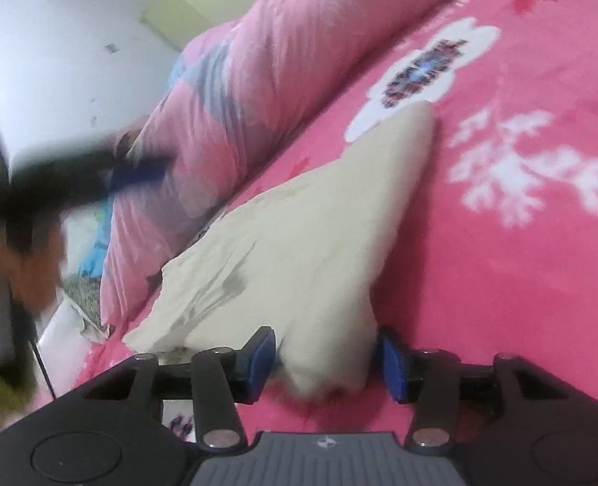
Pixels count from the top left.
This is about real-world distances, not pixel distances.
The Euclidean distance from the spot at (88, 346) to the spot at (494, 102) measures 128.7 centimeters.
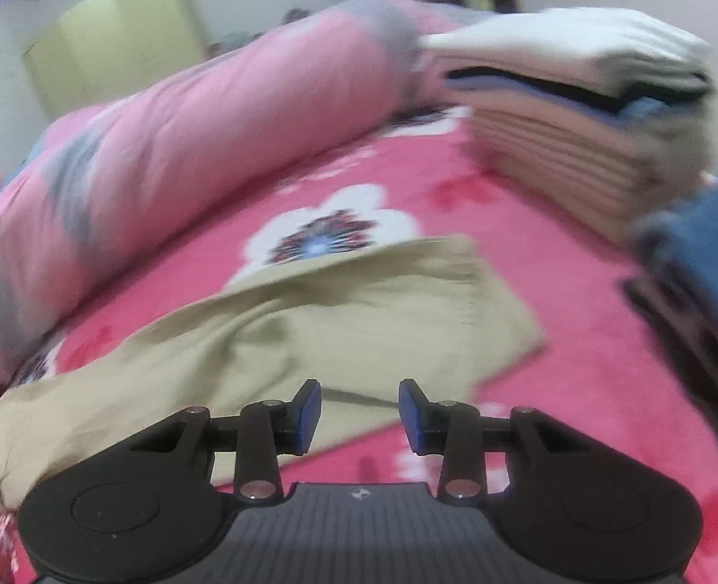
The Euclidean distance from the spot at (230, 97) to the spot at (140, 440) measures 51.2 centimeters.
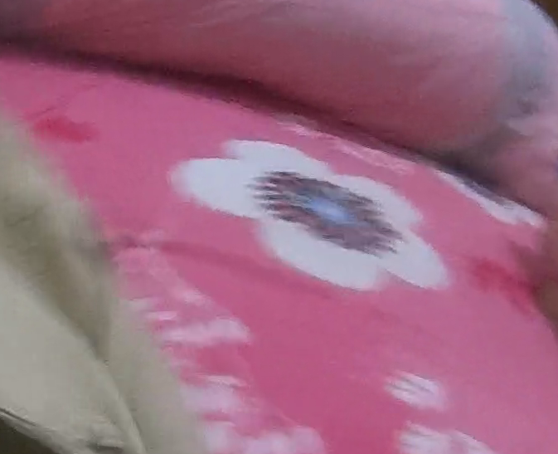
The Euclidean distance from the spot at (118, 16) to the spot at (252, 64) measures 15.0 centimeters.
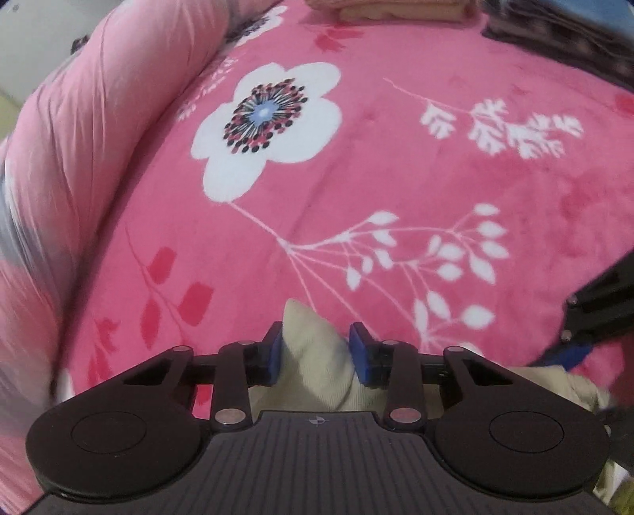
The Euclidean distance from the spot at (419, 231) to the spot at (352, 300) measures 6.8 centimeters.
